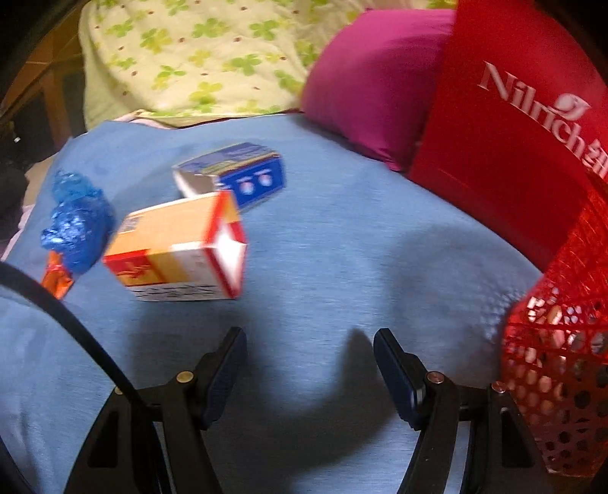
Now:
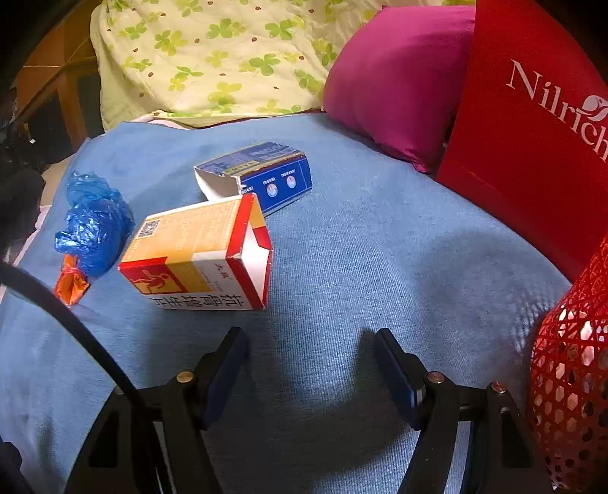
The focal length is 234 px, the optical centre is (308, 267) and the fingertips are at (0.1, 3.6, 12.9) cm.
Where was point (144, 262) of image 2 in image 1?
[127, 255]
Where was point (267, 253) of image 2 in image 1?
[240, 246]
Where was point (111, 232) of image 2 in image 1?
[95, 229]
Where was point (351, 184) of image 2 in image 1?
[323, 182]
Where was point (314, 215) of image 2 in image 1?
[286, 211]
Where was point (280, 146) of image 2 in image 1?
[256, 146]
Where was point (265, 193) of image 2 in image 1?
[240, 191]
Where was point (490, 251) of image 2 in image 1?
[460, 245]
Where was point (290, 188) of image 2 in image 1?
[264, 186]
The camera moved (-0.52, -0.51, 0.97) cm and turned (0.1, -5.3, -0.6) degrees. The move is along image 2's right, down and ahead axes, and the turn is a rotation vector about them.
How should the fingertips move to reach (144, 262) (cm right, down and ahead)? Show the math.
Match in image 1: (127, 255)
Lens distortion: too large to triangulate
Estimated depth ≈ 9.9 cm
Right of the camera ≈ -8.5 cm
Down from the camera ≈ -0.2 cm
From the fingertips = (right, down, depth) - fingertips = (-8.5, -0.2, 9.9) - (0.1, 3.6, 12.9) = (-8.6, -3.8, -3.0) cm
Between the fingers? no
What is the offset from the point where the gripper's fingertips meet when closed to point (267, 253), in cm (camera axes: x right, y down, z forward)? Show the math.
Match in image 1: (240, 246)
Lens distortion: small
With the camera's turn undone = (240, 246) rotated by (-0.1, 5.3, 0.6) degrees = (263, 246)
Shift in y = 246 - 253 = -7 px, too small to triangulate
Estimated depth ≈ 14.9 cm
Right of the camera = (x - centre x) * depth / focal length = (267 - 308) * 14.9 / 234 = -2.6 cm
Down from the camera = (y - centre y) * depth / focal length = (253 - 267) * 14.9 / 234 = -0.9 cm
From the fingertips = (right, down, depth) - fingertips = (-2.6, -0.9, 14.9) - (0.1, 3.6, 12.9) = (-2.7, -4.5, 2.0) cm
Between the fingers? no
